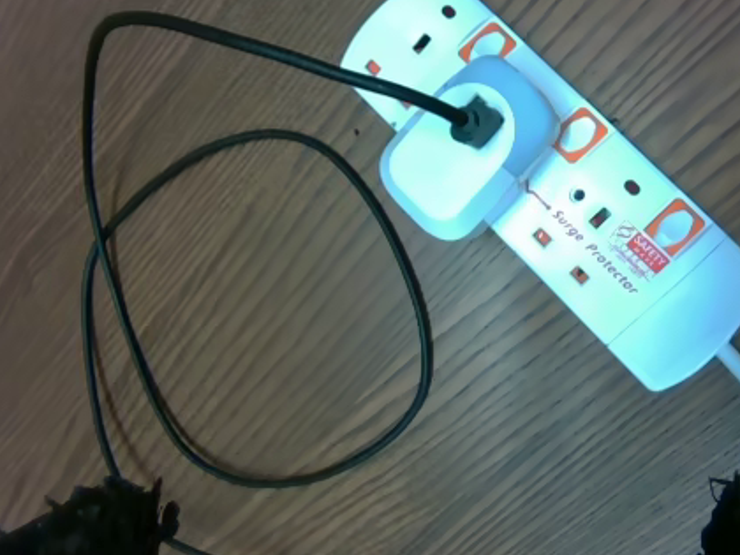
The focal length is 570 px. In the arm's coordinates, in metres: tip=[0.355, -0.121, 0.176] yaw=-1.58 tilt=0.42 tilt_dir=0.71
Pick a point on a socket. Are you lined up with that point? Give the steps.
Socket: pixel (652, 277)
Spot straight below the gripper: (548, 331)
Gap right in the image ~ 0.044 m
Gap up in the image ~ 0.028 m
Image right, in the arm's axes = (cos(yaw), sin(yaw)) = (cos(-1.58), sin(-1.58)) = (-0.009, -1.000)
Image up, in the arm's axes = (-sin(yaw), cos(yaw)) = (1.000, -0.009)
Move = gap right * image right + gap up * image up = 0.044 * (-0.009, -1.000) + 0.028 * (1.000, -0.009) = (0.028, -0.044) m
Goal = tip + move = (0.355, -0.121) + (0.028, -0.044) = (0.383, -0.165) m
Length of the move = sqrt(0.028**2 + (-0.044)**2) = 0.052 m
Lined up (within 0.02 m)? 0.052 >= 0.02, so no
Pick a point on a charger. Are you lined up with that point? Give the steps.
Charger: pixel (474, 118)
Spot straight below the gripper: (548, 331)
Gap right in the image ~ -0.021 m
Gap up in the image ~ 0.086 m
Image right, in the arm's axes = (cos(yaw), sin(yaw)) = (cos(-1.58), sin(-1.58)) = (-0.009, -1.000)
Image up, in the arm's axes = (-sin(yaw), cos(yaw)) = (1.000, -0.009)
Move = gap right * image right + gap up * image up = -0.021 * (-0.009, -1.000) + 0.086 * (1.000, -0.009) = (0.086, 0.020) m
Goal = tip + move = (0.355, -0.121) + (0.086, 0.020) = (0.441, -0.101) m
Length of the move = sqrt(0.086**2 + 0.020**2) = 0.088 m
Lined up (within 0.02 m)? 0.088 >= 0.02, so no
